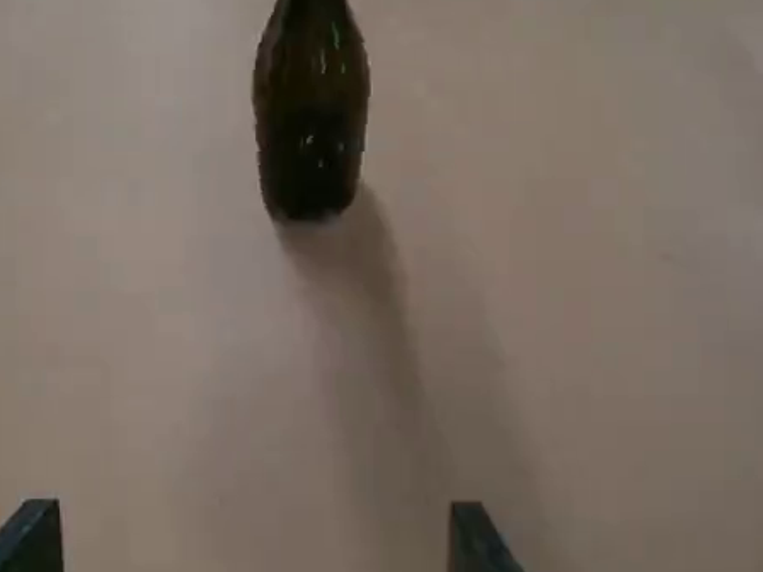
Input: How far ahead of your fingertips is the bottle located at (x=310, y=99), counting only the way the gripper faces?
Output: about 12.4 in
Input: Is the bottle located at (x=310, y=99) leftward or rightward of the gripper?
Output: right
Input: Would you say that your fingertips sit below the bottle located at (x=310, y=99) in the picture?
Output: yes
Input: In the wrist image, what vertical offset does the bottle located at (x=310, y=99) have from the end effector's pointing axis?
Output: 5.8 in up
